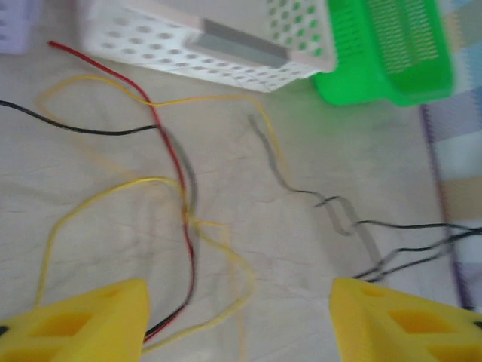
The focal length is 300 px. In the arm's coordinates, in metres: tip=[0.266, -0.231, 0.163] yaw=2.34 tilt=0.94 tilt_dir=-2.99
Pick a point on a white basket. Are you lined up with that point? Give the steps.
White basket: at (250, 44)
Spot straight below the gripper: (107, 277)
Error right in the image ≈ 0.055 m
Error up in the image ≈ 0.157 m
Image right, in the arm's axes = (cos(yaw), sin(yaw)) = (cos(2.34), sin(2.34)) = (-0.696, 0.718)
Image up, in the arm's axes = (-sin(yaw), cos(yaw)) = (-0.718, -0.696)
Move = error right · image right + error up · image up = 0.055 · (-0.696, 0.718) + 0.157 · (-0.718, -0.696) = (-0.151, -0.070) m
New position = tip + move = (0.266, -0.231) + (-0.151, -0.070) = (0.115, -0.301) m
Distance to move = √((-0.151)² + (-0.070)²) = 0.166 m
Lined up (within 0.02 m)? 0.166 ≥ 0.02, so no
